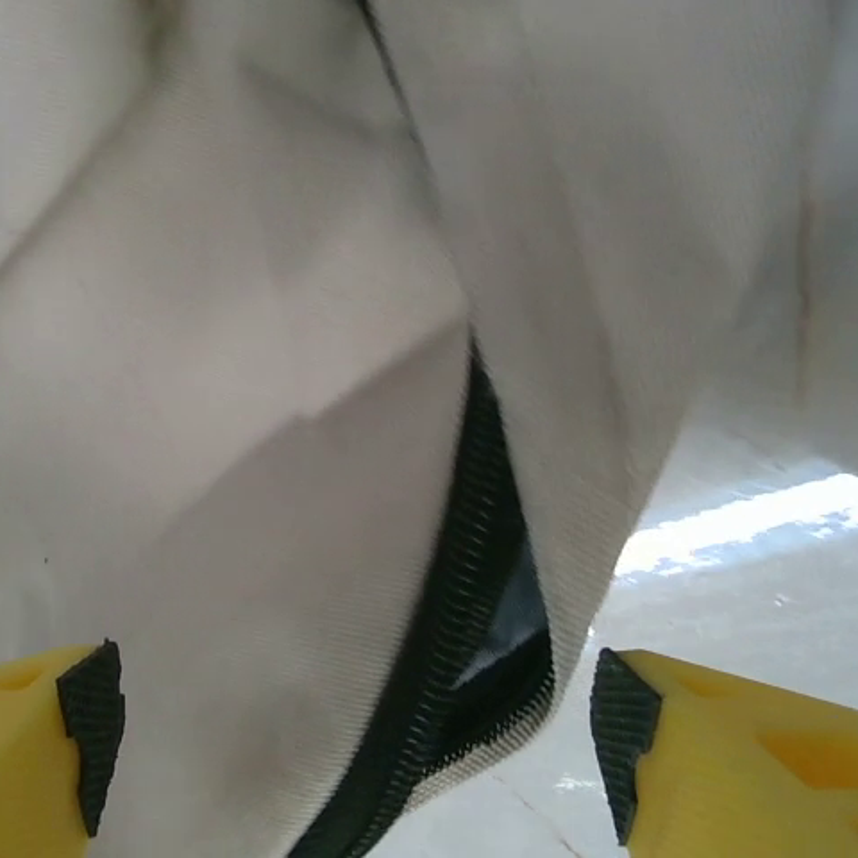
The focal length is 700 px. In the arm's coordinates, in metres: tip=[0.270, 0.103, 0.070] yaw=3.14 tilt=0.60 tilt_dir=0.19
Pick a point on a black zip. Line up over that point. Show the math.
Black zip: at (429, 723)
Where the gripper would land: (460, 553)
Error right in the image ≈ 0.003 m
Error up in the image ≈ -0.030 m
Image right, in the arm's axes = (cos(yaw), sin(yaw)) = (cos(3.14), sin(3.14)) = (-1.000, 0.002)
Image up, in the arm's axes = (-sin(yaw), cos(yaw)) = (-0.002, -1.000)
Move = error right × image right + error up × image up = 0.003 × (-1.000, 0.002) + (-0.030) × (-0.002, -1.000) = (-0.003, 0.030) m
Target = tip + move = (0.270, 0.103) + (-0.003, 0.030) = (0.267, 0.133) m
Length of the move = √((-0.003)² + 0.030²) = 0.030 m
Already lined up (within 0.02 m)? 0.030 ≥ 0.02, so no
